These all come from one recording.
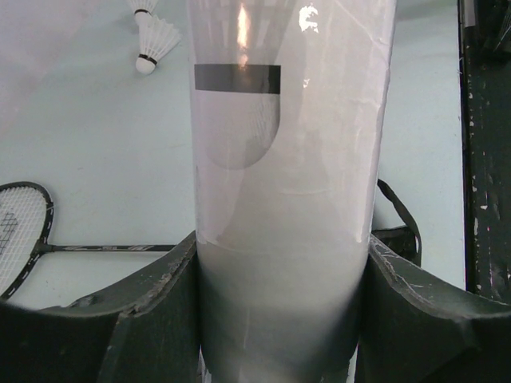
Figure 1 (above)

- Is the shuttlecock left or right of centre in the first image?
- Left.
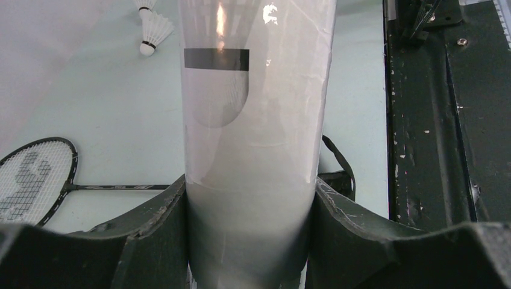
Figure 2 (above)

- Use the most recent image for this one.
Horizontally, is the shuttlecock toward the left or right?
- Left.
